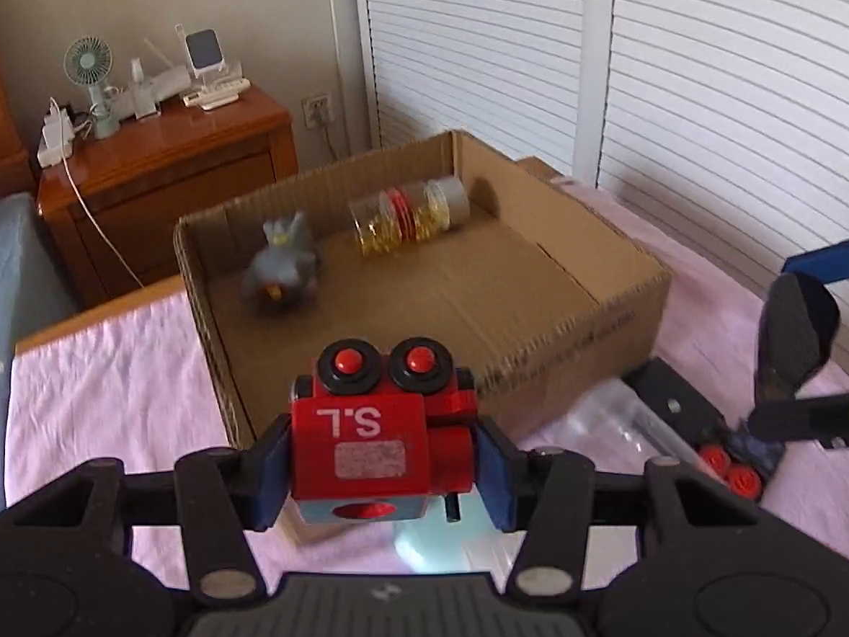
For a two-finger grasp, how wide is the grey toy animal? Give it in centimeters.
4.2

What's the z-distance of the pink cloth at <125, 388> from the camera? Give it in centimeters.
35.2

